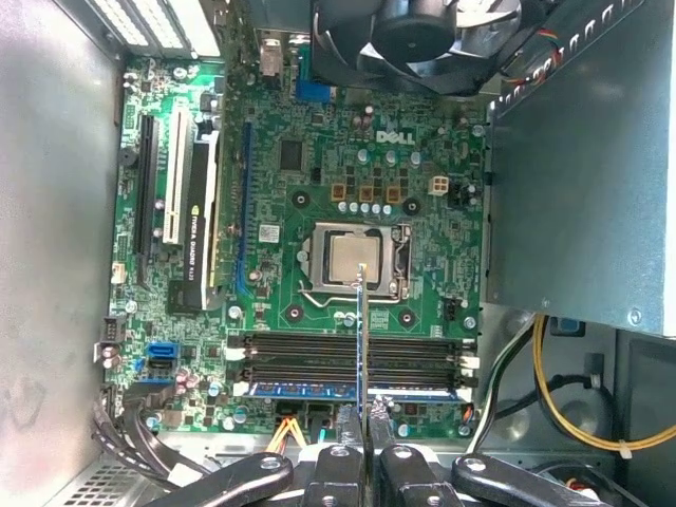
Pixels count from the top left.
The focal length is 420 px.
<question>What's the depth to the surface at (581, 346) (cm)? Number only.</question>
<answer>30.1</answer>
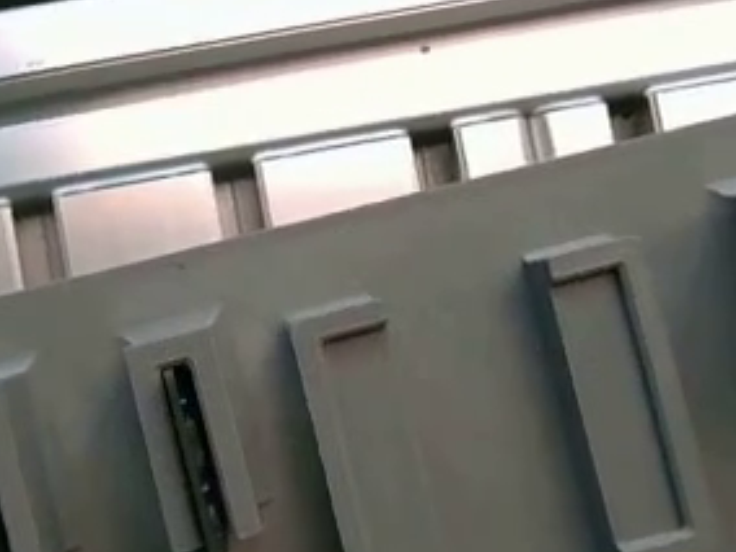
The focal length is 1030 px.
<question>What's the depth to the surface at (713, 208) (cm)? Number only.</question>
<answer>20.9</answer>
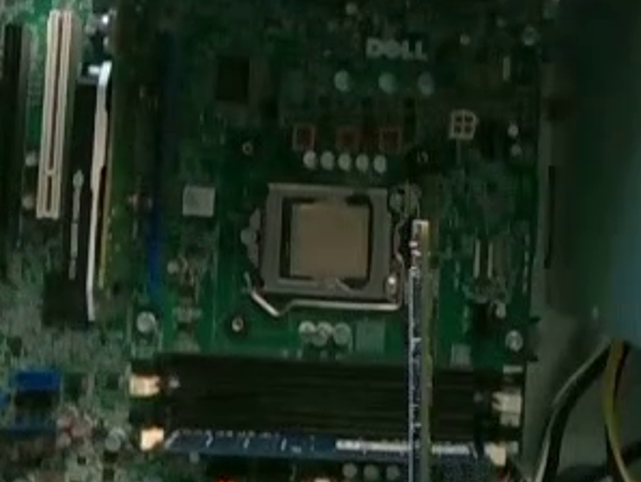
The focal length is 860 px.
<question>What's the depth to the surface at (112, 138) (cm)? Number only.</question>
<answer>29.7</answer>
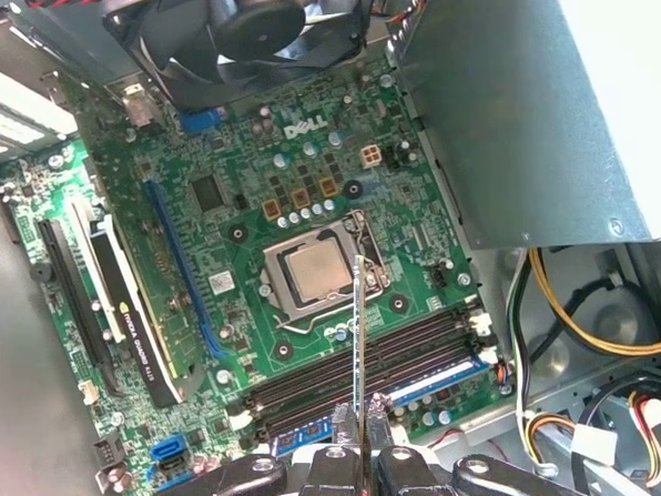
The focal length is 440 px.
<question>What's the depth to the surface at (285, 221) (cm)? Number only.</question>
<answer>26.3</answer>
